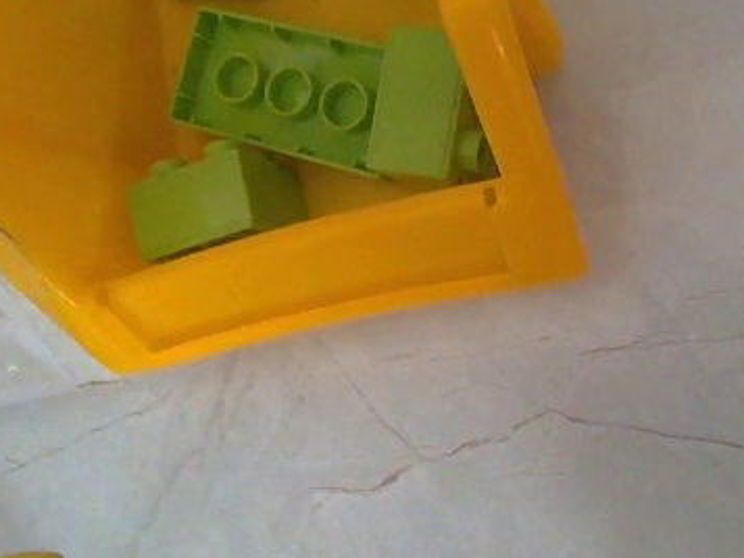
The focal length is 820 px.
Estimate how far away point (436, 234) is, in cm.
16.6
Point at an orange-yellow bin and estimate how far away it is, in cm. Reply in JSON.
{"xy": [51, 53], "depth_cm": 19.1}
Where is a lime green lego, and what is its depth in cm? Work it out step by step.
Location: (217, 198)
Edge pixels: (132, 218), (294, 171)
Apparent size = √((294 - 132)² + (218 - 171)²) = 169 px
Physical size ≈ 4.1 cm
Depth = focal length × physical size / apparent size = 820 × 4.1 / 169 = 19.9 cm
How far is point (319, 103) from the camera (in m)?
0.20
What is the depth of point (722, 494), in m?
0.18
